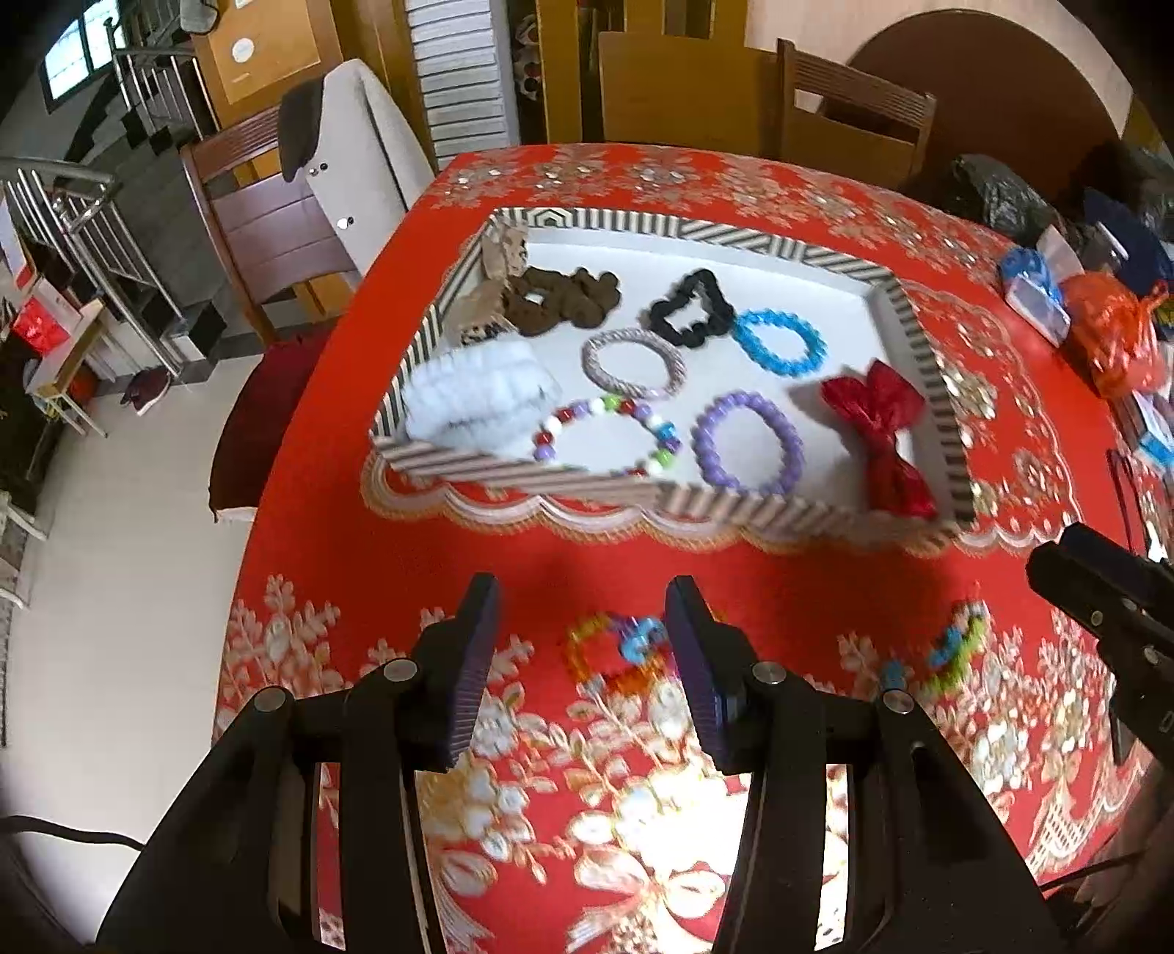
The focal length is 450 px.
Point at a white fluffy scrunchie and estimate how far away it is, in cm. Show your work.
Pixel: (483, 395)
Edges: (407, 417), (552, 378)
Size in pixels = sqrt((552 - 407)^2 + (417 - 378)^2) = 150 px
True size: about 7.6 cm
Depth = focal length * true size / size in pixels = 450 * 7.6 / 150 = 22.8 cm
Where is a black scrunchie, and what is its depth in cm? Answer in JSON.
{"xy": [703, 282], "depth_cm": 28.9}
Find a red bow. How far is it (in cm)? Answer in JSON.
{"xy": [878, 405], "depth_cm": 22.7}
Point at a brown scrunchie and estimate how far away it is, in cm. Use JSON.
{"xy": [580, 299], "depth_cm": 27.2}
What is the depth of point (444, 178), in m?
0.429
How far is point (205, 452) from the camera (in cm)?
118.2
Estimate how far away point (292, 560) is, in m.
0.217
